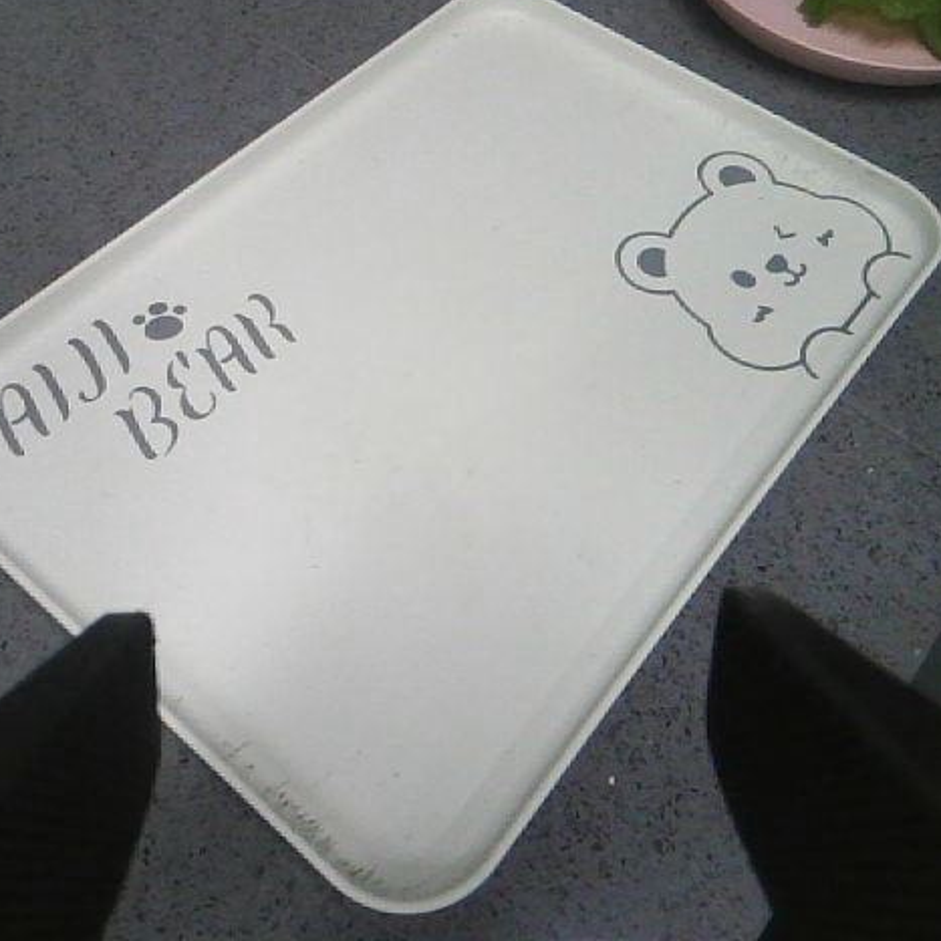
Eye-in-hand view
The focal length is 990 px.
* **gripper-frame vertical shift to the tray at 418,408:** 0.067 m down
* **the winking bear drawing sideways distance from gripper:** 0.152 m right
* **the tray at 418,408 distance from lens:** 0.385 m
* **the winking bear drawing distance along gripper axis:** 0.323 m
